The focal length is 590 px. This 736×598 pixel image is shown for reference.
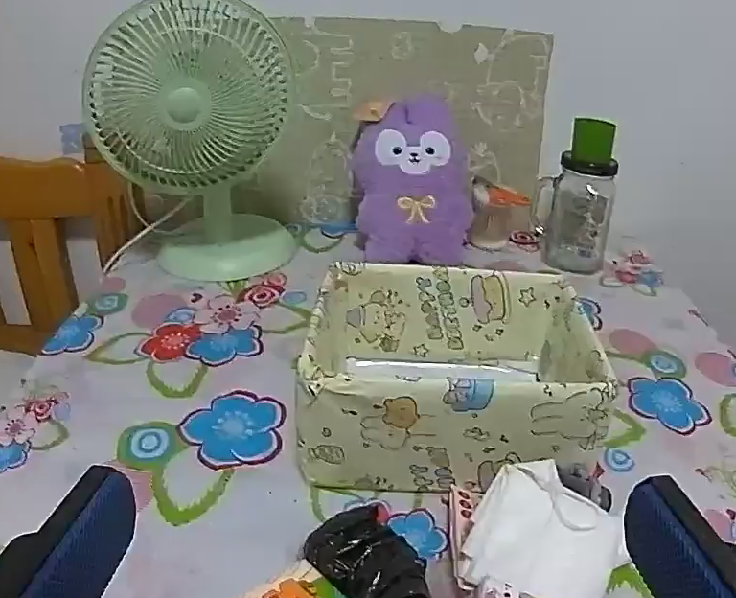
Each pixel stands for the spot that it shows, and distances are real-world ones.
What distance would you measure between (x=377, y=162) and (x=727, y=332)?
2.294 ft

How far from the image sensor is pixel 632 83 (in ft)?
2.371

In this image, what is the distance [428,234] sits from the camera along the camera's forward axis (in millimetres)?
678

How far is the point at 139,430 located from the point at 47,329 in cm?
56.0

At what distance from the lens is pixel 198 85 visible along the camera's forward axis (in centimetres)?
51.1

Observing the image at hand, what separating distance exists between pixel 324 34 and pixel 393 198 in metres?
0.241

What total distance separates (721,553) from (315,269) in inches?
24.76

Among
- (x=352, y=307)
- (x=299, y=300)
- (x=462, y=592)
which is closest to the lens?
(x=462, y=592)

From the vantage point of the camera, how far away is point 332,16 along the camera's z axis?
0.691 m

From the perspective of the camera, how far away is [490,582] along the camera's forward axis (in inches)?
10.61

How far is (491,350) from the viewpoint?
486mm

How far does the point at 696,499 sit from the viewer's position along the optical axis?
364 millimetres

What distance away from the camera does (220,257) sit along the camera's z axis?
2.160 ft

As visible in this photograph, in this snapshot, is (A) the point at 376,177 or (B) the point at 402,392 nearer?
(B) the point at 402,392

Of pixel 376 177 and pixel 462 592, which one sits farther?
pixel 376 177

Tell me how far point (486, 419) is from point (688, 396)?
0.260 metres

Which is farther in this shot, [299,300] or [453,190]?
[453,190]

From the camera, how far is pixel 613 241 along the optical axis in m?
0.802

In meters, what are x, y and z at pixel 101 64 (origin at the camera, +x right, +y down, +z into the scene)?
(-0.259, -0.227, 0.499)

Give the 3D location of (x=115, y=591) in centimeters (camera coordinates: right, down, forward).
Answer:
(-15.0, 17.3, 29.6)

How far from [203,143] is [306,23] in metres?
0.263

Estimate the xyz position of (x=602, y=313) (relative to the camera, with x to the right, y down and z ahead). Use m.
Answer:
(0.255, 0.016, 0.609)

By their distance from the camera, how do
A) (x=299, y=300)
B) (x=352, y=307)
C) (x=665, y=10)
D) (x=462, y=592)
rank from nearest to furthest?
(x=462, y=592) → (x=352, y=307) → (x=299, y=300) → (x=665, y=10)
